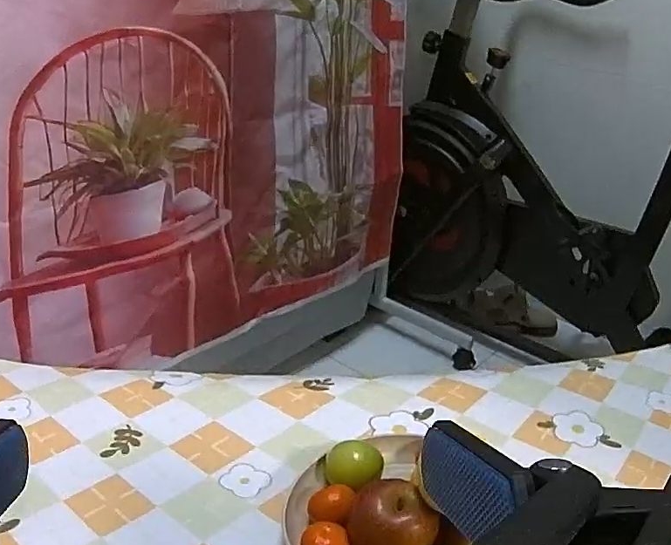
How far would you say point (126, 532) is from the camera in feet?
1.51

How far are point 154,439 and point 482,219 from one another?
112.6 cm

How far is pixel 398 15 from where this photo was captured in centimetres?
135.8

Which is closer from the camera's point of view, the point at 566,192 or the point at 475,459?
the point at 475,459

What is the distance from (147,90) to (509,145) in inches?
33.16

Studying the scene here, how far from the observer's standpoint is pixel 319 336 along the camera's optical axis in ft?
5.10

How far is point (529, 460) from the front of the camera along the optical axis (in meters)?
0.57

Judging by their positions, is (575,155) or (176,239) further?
(575,155)

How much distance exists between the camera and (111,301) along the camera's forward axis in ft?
3.36

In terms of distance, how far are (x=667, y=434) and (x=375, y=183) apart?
982 millimetres

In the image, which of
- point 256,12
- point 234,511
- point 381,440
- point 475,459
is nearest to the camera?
point 475,459

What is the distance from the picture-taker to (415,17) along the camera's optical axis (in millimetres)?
1497

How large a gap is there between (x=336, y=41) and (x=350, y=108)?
6.02 inches

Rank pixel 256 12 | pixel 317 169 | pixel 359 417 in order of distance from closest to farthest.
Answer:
pixel 359 417 < pixel 256 12 < pixel 317 169

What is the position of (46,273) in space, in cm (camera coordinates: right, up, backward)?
(-43.1, -0.1, -91.2)

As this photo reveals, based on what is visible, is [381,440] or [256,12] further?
[256,12]

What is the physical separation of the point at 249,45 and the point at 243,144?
178 millimetres

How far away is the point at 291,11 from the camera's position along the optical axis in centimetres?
112.4

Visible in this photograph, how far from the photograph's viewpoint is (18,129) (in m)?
0.80

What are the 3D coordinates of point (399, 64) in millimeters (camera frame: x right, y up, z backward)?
(152, 463, -1410)

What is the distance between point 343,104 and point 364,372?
2.048 ft

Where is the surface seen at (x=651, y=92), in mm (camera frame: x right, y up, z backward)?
(782, 425, -1414)

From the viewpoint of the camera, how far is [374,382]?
67.5cm
